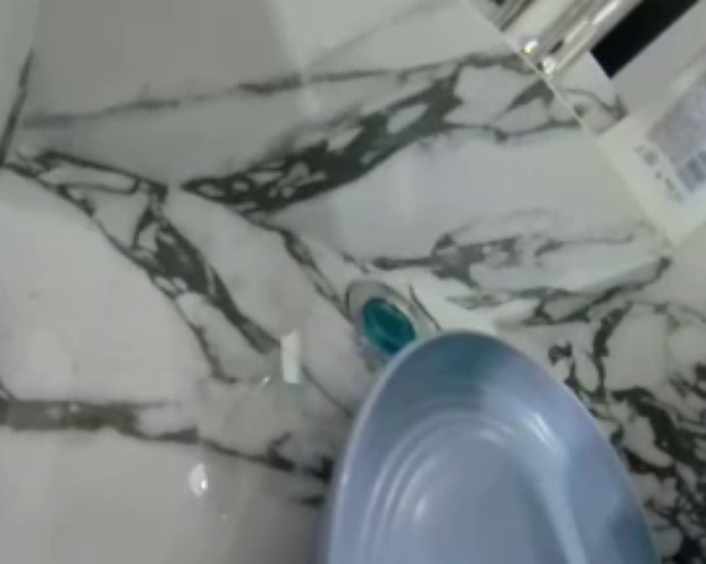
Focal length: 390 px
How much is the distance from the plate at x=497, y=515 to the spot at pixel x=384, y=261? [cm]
My estimate is 15.0 centimeters.
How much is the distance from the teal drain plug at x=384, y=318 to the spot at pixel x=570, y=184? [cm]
My estimate is 12.7 centimeters.
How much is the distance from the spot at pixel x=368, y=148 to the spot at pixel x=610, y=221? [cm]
My estimate is 16.0 centimeters.
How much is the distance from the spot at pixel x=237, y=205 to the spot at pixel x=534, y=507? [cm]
My estimate is 21.3 centimeters.
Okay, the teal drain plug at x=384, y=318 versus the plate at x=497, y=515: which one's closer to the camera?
Closer: the plate
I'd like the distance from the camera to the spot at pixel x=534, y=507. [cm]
The spot at pixel x=534, y=507 sits about 17.0 centimeters away.
